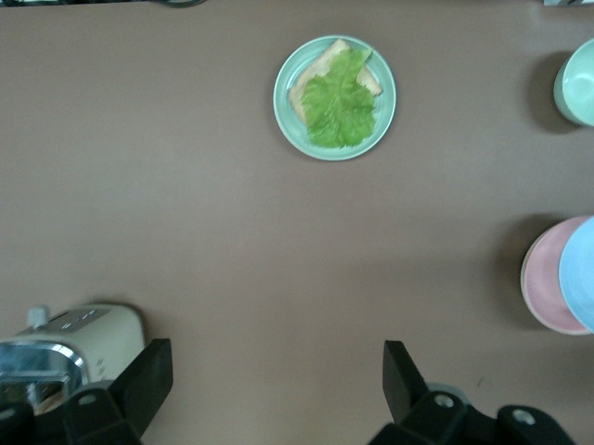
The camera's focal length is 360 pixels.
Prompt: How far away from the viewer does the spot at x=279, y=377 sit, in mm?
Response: 654 mm

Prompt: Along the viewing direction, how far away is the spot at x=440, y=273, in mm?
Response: 628 mm

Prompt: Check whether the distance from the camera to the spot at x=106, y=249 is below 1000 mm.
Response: yes

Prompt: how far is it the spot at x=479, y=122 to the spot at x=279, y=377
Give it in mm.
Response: 566 mm

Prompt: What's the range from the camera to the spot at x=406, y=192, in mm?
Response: 615 mm

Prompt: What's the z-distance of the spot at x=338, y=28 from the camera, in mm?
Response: 592 mm

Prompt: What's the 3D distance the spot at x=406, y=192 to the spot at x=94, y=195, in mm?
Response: 546 mm

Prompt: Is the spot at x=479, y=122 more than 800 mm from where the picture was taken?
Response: no

